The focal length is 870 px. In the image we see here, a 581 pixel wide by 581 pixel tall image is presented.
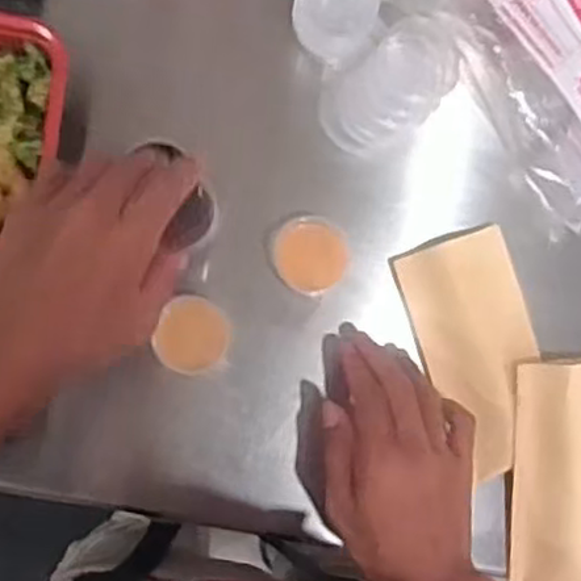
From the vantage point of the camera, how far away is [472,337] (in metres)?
0.580

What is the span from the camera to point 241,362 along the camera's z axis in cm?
59.5

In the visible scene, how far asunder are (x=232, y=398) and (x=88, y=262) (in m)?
0.200

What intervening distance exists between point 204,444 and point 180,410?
2.9 centimetres

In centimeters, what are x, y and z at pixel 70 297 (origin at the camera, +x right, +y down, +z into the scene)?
(-10.5, 0.4, 42.0)

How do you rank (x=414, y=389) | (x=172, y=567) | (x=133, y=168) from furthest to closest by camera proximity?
1. (x=172, y=567)
2. (x=414, y=389)
3. (x=133, y=168)

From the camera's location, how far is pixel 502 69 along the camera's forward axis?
58.6 cm

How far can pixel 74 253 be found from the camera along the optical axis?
1.382 feet

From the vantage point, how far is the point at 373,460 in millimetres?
493

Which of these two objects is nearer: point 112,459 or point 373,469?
point 373,469

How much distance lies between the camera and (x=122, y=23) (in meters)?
0.859

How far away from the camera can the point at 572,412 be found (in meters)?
0.564

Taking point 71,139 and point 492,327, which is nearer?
point 492,327

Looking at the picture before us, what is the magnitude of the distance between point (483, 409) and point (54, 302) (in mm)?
299

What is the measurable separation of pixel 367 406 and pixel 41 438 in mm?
223

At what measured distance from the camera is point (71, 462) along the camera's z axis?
1.911 feet

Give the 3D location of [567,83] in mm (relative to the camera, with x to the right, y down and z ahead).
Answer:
(168, -123, 556)

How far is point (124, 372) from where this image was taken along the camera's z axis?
0.594 meters

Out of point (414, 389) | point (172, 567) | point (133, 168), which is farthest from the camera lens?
point (172, 567)

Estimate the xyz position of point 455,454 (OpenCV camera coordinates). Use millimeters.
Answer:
(100, 99, 521)

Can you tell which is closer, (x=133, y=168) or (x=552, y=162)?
(x=133, y=168)

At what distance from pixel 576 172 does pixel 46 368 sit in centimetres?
35.3

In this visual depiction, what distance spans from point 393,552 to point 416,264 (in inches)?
7.73
